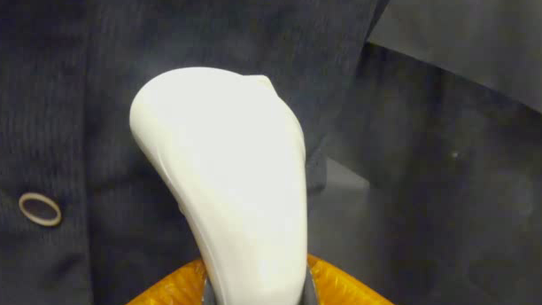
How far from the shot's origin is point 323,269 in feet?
0.41

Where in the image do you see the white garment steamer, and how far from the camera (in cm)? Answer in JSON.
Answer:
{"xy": [230, 192], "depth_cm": 10.8}

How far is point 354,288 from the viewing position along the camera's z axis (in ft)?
0.34

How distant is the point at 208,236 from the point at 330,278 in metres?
0.06

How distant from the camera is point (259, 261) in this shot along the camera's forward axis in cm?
10.4

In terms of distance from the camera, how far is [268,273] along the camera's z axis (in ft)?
0.34

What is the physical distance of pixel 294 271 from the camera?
10.9cm

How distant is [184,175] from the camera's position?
0.11 m

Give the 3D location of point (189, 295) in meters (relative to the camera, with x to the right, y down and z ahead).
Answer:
(-0.032, 0.065, 0.099)

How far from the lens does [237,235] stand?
0.346ft

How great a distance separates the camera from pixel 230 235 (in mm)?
106

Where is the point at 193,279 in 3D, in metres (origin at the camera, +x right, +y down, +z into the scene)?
(-0.033, 0.063, 0.111)
